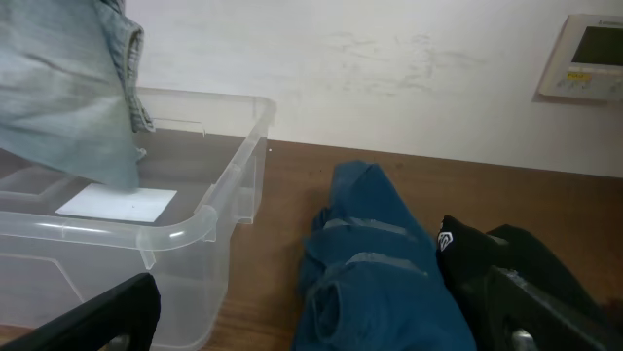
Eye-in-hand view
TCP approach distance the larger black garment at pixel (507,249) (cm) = 17.7
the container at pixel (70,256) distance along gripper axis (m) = 0.086
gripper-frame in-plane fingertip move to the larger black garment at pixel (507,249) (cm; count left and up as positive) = [-19.2, -12.1]
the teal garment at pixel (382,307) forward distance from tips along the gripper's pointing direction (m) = 0.075
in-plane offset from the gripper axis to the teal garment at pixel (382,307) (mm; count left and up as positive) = [-46, -88]
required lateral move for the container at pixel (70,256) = left
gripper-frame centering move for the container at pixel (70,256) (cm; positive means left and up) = [15.1, -5.9]
